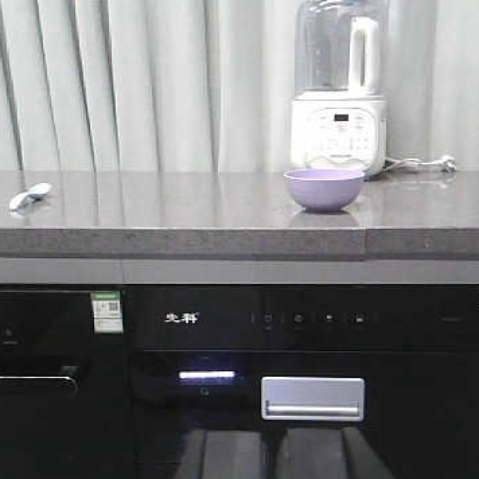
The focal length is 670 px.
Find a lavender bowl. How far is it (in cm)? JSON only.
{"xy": [319, 189], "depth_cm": 104.4}
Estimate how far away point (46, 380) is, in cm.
102.9
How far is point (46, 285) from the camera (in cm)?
102.9
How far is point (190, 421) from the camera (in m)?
1.093
